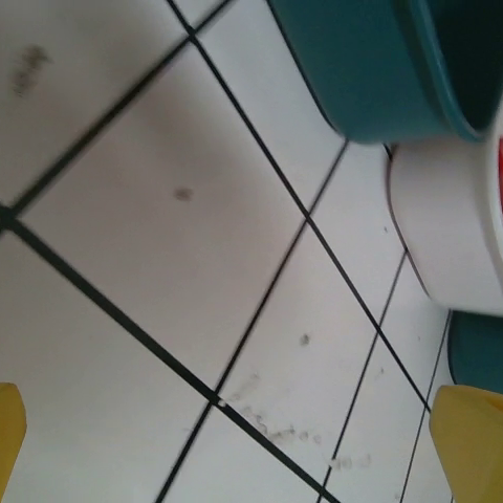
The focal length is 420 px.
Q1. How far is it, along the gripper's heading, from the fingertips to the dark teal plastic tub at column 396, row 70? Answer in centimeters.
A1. 12 centimeters

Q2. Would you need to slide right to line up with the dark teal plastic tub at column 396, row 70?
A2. yes

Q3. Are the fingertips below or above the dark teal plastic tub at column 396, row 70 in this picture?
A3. below

